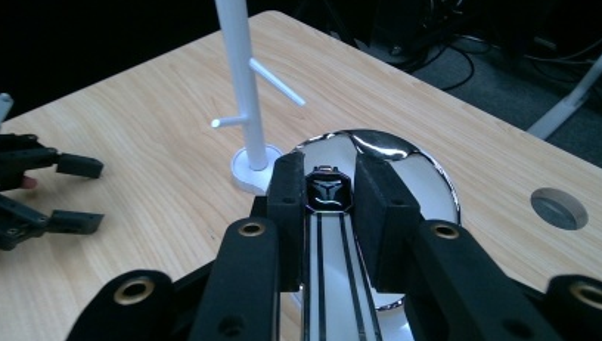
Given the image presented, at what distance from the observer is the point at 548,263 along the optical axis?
0.28 m

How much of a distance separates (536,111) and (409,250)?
5.156ft

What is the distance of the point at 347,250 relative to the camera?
0.09 meters

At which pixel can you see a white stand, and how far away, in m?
[238, 81], 0.258 m

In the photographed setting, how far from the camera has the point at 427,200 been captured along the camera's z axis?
233mm

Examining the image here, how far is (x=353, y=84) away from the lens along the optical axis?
451 millimetres

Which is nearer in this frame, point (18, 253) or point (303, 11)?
point (18, 253)

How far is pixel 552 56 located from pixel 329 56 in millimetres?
1619

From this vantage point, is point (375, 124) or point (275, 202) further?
point (375, 124)

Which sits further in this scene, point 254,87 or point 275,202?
point 254,87

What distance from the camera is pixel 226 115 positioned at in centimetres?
41.8

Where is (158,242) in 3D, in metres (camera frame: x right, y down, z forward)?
(-0.135, 0.069, 0.305)

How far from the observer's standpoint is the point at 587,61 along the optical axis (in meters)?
1.39

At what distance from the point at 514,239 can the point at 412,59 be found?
1401 millimetres

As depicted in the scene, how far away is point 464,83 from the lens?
1435 mm

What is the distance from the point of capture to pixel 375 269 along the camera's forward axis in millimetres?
80

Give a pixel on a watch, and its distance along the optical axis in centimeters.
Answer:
[329, 194], 11.5 centimeters

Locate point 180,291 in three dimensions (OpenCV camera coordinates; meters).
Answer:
(-0.024, 0.025, 0.065)

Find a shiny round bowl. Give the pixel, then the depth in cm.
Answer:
(425, 173), 22.5 cm

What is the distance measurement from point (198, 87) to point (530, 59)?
5.605 feet
